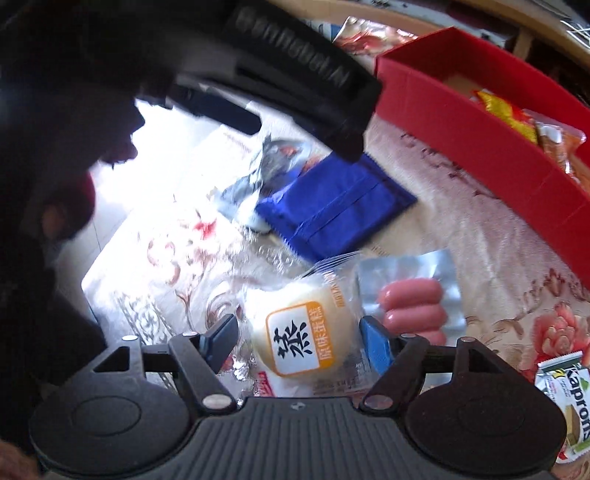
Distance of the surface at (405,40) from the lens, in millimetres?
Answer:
293 millimetres
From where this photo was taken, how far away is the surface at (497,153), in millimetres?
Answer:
156 millimetres
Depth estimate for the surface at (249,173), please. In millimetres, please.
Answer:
220 millimetres
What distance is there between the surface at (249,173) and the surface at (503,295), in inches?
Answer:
8.8 inches
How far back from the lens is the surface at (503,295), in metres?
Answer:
0.158 metres
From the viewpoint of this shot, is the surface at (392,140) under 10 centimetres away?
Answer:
no
